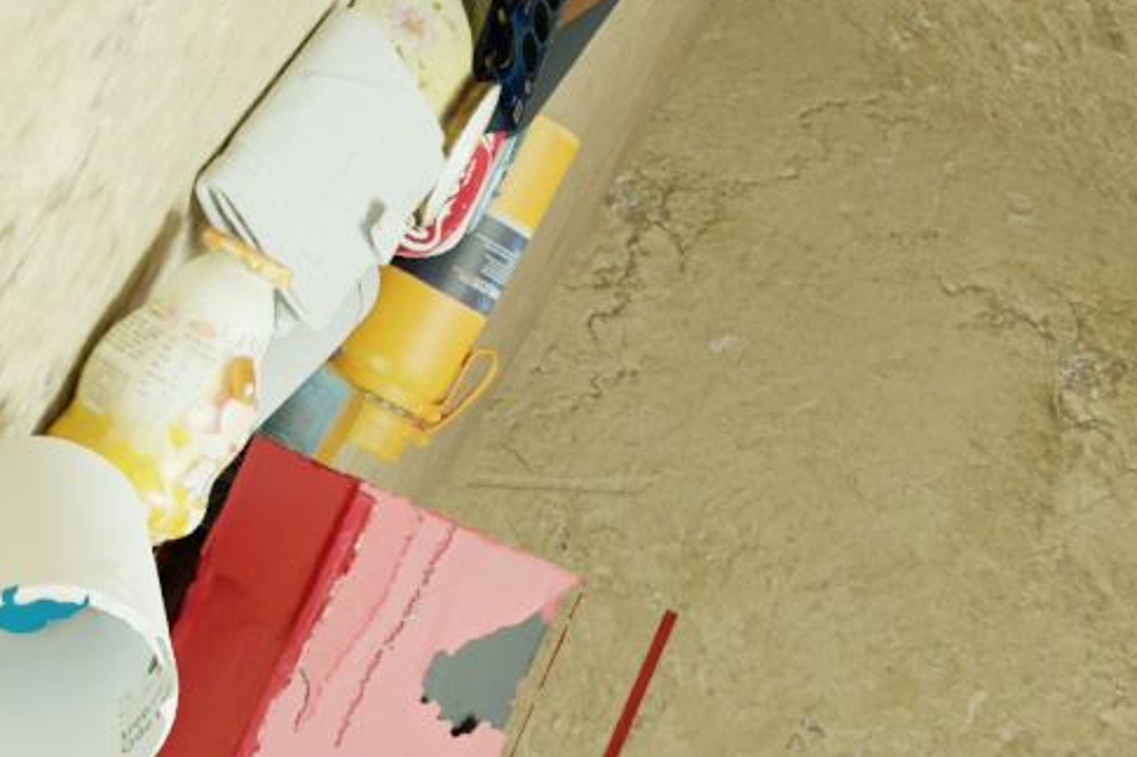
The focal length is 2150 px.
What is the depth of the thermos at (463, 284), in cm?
133.2
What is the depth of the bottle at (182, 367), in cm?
75.6
